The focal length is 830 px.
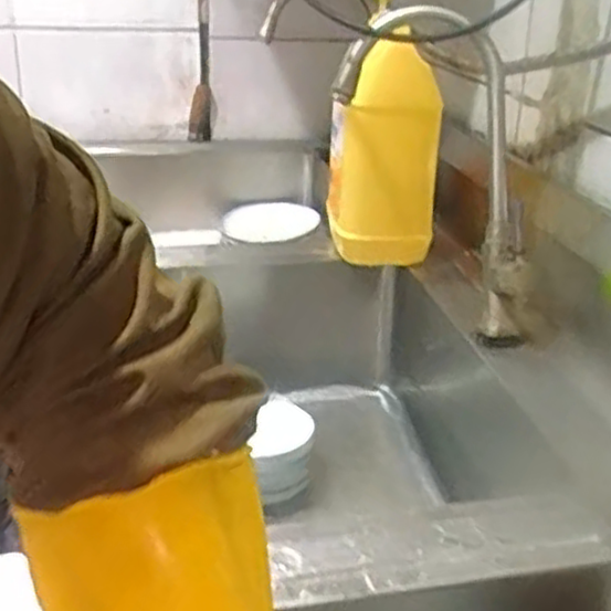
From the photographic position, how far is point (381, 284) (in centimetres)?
107.3

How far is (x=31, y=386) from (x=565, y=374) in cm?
57.0

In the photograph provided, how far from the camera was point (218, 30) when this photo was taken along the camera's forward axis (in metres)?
1.525

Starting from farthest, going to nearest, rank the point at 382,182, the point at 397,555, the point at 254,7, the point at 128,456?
the point at 254,7 > the point at 382,182 > the point at 397,555 > the point at 128,456

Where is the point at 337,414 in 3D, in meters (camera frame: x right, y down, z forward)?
(0.039, 0.131, 1.010)

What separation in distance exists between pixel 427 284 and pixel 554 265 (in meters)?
0.188

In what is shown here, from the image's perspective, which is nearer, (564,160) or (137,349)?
(137,349)

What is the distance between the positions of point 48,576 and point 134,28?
1372mm

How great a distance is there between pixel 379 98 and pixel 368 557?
583mm

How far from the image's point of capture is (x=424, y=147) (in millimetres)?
993

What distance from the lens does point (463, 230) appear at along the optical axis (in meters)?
1.179

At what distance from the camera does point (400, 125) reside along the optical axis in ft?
3.215

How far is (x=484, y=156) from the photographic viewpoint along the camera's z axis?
1055mm

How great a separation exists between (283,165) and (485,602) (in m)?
1.169

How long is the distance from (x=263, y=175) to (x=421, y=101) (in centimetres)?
68.1

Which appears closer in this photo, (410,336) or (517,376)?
(517,376)

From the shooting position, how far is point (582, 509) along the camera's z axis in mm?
587

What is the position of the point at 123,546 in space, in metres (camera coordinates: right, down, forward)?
(-0.071, 0.093, 0.333)

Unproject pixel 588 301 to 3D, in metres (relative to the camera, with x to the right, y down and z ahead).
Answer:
(0.275, -0.004, 0.795)

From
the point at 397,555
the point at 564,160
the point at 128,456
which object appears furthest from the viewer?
the point at 564,160

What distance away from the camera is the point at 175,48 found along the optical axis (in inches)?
61.31

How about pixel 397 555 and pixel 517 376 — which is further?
pixel 517 376

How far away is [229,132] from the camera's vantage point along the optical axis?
1623 mm
